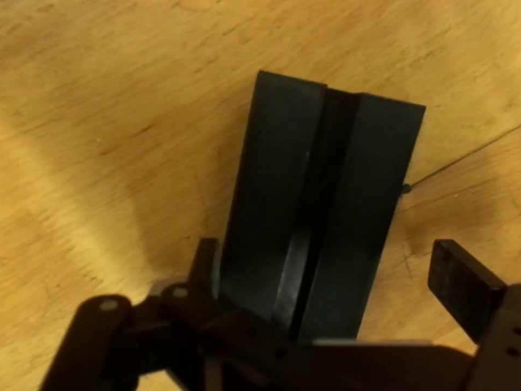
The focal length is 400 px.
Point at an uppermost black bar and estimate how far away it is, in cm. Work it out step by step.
Pixel: (329, 139)
Edges: (234, 195), (387, 229)
Apparent size = sqrt((387 - 234)**2 + (229 - 195)**2) = 157 px
Physical size ~ 5.8 cm
Distance = focal length * physical size / apparent size = 400 * 5.8 / 157 = 14.8 cm
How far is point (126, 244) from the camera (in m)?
0.175
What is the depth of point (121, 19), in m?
0.151
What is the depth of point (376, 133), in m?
0.137
